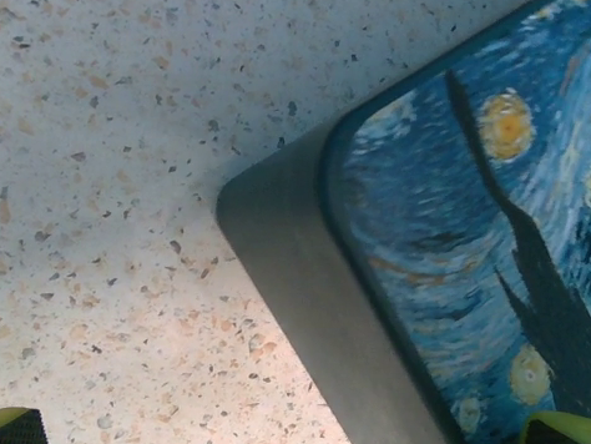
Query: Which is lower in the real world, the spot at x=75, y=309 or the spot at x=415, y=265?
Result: The spot at x=75, y=309 is lower.
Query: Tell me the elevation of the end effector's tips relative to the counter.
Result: I'd estimate 5.6 cm.
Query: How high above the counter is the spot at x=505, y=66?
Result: It's 7.4 cm up.
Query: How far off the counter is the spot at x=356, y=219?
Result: It's 7.4 cm up.
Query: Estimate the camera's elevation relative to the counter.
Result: It's 14.2 cm up.
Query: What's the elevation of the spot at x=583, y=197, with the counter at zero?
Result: It's 7.5 cm up.
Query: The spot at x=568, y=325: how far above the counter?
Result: Its height is 7.5 cm.
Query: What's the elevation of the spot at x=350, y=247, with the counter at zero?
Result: It's 7.4 cm up.
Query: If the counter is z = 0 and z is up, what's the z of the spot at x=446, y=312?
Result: Its height is 7.4 cm.
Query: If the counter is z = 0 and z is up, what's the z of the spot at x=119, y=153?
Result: Its height is 0.0 cm.
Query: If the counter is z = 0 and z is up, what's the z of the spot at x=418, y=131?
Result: It's 7.5 cm up.
